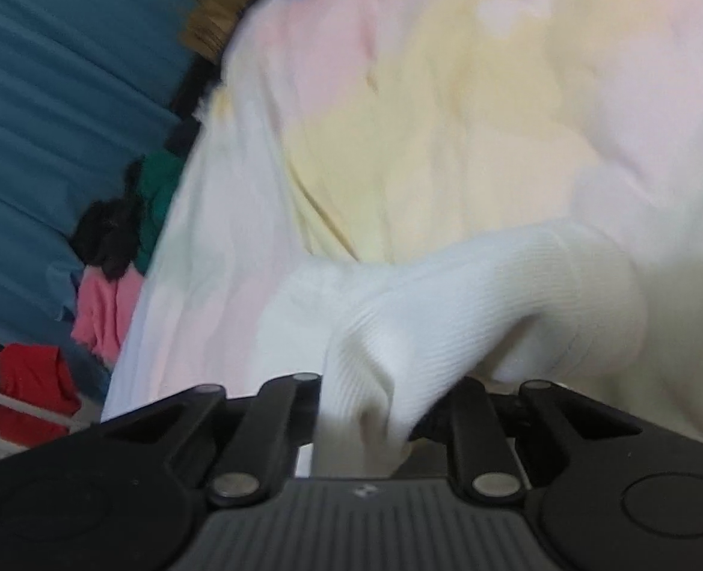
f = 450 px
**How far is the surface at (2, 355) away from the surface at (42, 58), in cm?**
That's roughly 95.9 centimetres.

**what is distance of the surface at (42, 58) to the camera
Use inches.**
43.1 inches or so.

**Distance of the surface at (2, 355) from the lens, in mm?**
Approximately 961 millimetres.

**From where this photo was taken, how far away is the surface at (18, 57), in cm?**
Its depth is about 104.9 centimetres.

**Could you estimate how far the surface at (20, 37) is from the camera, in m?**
I'd say 1.021 metres.

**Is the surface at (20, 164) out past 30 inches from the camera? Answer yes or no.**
Yes.

